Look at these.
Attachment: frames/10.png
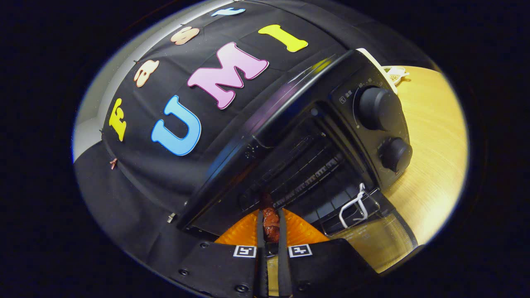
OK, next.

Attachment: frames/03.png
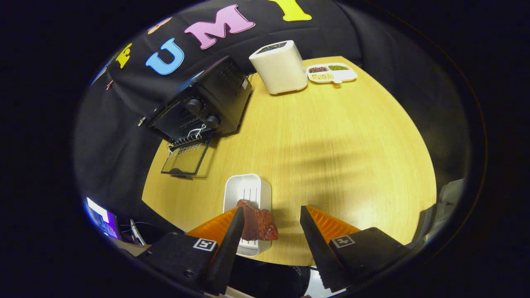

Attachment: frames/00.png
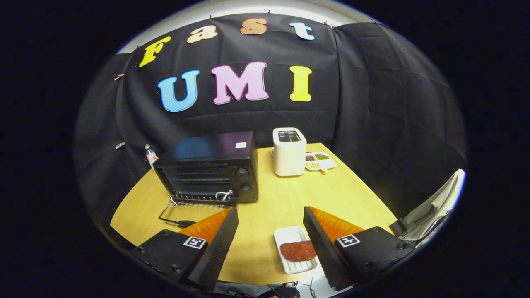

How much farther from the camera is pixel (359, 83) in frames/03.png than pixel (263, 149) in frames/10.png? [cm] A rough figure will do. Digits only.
20

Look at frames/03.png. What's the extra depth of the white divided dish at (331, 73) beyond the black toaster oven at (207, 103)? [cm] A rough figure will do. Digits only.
6

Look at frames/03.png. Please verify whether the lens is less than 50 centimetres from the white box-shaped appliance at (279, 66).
Yes.

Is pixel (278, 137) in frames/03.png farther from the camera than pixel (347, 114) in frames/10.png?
Yes.

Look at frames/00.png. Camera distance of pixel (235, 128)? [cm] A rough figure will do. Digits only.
85

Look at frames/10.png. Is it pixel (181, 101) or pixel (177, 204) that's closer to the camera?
pixel (181, 101)

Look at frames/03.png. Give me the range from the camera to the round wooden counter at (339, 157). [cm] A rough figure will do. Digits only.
21

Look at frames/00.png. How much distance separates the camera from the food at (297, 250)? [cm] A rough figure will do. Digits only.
21

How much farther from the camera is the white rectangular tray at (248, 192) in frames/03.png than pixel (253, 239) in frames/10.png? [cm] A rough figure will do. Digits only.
16

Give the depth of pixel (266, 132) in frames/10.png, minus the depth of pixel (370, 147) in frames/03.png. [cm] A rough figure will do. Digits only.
-12

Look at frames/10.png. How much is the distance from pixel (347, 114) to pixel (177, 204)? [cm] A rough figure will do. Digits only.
107

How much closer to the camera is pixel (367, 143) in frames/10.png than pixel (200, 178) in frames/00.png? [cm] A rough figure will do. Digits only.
38

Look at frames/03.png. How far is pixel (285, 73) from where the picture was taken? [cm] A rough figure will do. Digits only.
28

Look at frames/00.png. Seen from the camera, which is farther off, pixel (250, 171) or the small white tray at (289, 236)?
pixel (250, 171)

